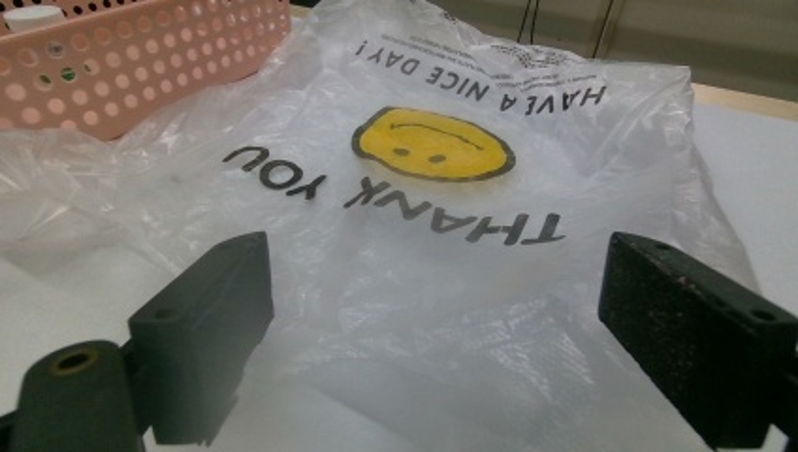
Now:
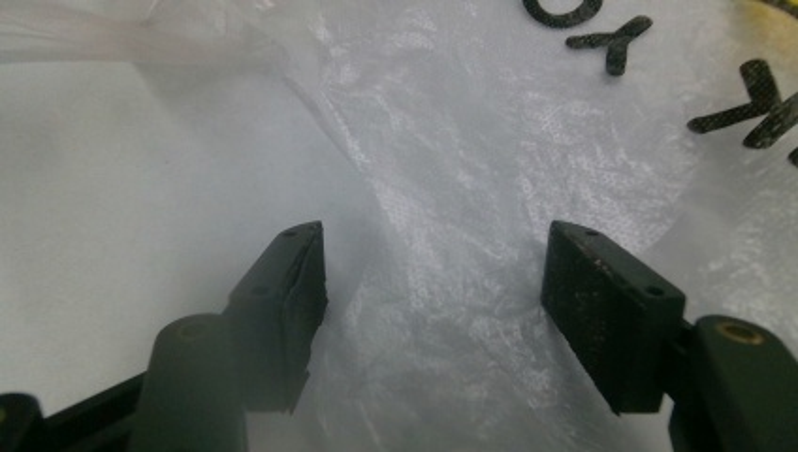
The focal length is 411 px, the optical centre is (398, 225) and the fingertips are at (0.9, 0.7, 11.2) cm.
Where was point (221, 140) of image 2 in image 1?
[83, 287]
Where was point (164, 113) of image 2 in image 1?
[36, 282]
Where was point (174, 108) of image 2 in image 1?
[44, 278]
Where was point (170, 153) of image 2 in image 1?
[43, 304]
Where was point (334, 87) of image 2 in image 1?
[155, 240]
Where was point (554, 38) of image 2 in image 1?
[280, 193]
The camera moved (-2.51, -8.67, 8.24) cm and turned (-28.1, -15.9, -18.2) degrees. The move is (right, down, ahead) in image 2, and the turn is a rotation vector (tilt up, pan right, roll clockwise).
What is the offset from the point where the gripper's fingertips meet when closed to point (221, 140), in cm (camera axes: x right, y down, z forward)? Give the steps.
In image 1: (83, 287)
Lens distortion: small
Corrected for the turn = (83, 287) rotated by (28.1, 15.9, 18.2) degrees = (243, 6)
Disparity in y = 6 - 140 = -134 px
Pixels from centre = 6 - 225 = -219 px
Depth = (focal length * move down - pixels from centre * move ahead) / disparity = (411 * (-8.67) - (-219) * 8.24) / (-134) = (-3563.37 - (-1804.56)) / (-134) = -1758.81 / (-134) = 13.1 cm
Right of the camera = (x - centre x) * depth / focal length = (221 - 398) * 13.1 / 411 = -5.6 cm
Down from the camera = (y - centre y) * depth / focal length = (140 - 225) * 13.1 / 411 = -2.7 cm
From the fingertips = (right, down, depth) - fingertips = (-5.6, -2.7, 13.1) - (0.9, 0.7, 11.2) = (-6.5, -3.4, 1.9) cm
Between the fingers? no
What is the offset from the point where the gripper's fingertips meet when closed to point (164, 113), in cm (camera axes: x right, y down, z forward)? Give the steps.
In image 1: (36, 282)
Lens distortion: small
Corrected for the turn = (36, 282) rotated by (28.1, 15.9, 18.2) degrees = (206, -10)
Disparity in y = -10 - 113 = -123 px
Pixels from centre = -10 - 225 = -235 px
Depth = (focal length * move down - pixels from centre * move ahead) / disparity = (411 * (-8.67) - (-235) * 8.24) / (-123) = (-3563.37 - (-1936.4)) / (-123) = -1626.97 / (-123) = 13.2 cm
Right of the camera = (x - centre x) * depth / focal length = (164 - 398) * 13.2 / 411 = -7.5 cm
Down from the camera = (y - centre y) * depth / focal length = (113 - 225) * 13.2 / 411 = -3.6 cm
From the fingertips = (right, down, depth) - fingertips = (-7.5, -3.6, 13.2) - (0.9, 0.7, 11.2) = (-8.4, -4.3, 2.0) cm
Between the fingers? no
